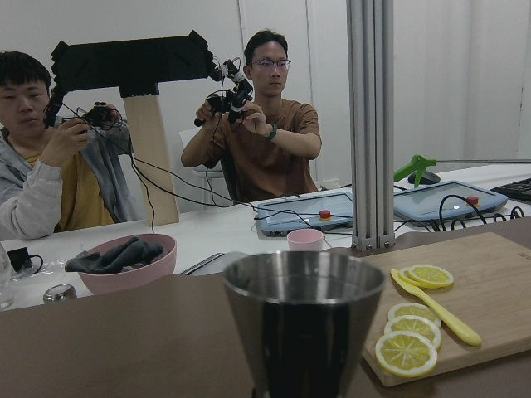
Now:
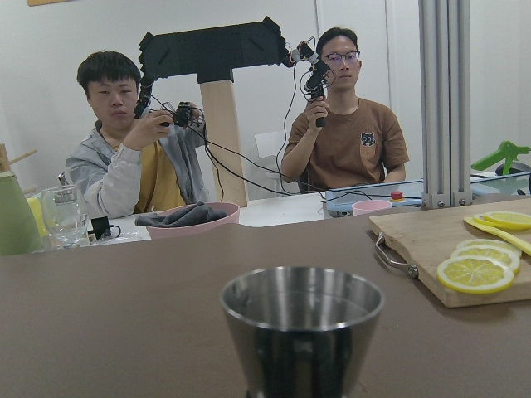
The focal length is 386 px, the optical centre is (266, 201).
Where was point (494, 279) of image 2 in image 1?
[422, 361]
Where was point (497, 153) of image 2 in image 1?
[410, 166]
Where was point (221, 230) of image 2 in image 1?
[163, 284]
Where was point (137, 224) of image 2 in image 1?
[67, 267]
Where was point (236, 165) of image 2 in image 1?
[166, 182]
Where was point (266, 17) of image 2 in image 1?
[193, 31]
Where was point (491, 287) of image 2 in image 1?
[420, 370]
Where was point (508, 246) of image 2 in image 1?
[429, 312]
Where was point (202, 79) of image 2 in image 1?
[125, 93]
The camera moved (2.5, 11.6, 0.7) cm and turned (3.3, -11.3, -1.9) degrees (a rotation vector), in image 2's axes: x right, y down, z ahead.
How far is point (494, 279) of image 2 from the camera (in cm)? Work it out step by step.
In image 1: (422, 361)
Lens distortion: small
With the camera's turn undone = (422, 361) rotated by (-3.3, 11.3, 1.9) degrees = (519, 414)
Shift in y = 414 − 279 = 135 px
Pixels from centre = 414 − 201 = 213 px
Depth = (focal length × move down − pixels from centre × move ahead) ÷ shift = (386 × 11.6 − 213 × 0.7) ÷ 135 = (4477.6 − 149.1) ÷ 135 = 4328.5 ÷ 135 = 32.1 cm
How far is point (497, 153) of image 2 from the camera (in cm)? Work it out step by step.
In image 1: (410, 166)
Lens distortion: small
With the camera's turn undone = (410, 166) rotated by (-3.3, 11.3, 1.9) degrees = (505, 193)
Shift in y = 193 − 153 = 40 px
Pixels from centre = 193 − 201 = -8 px
Depth = (focal length × move down − pixels from centre × move ahead) ÷ shift = (386 × 11.6 − (-8) × 0.7) ÷ 40 = (4477.6 − (-5.6)) ÷ 40 = 4483.2 ÷ 40 = 112.1 cm
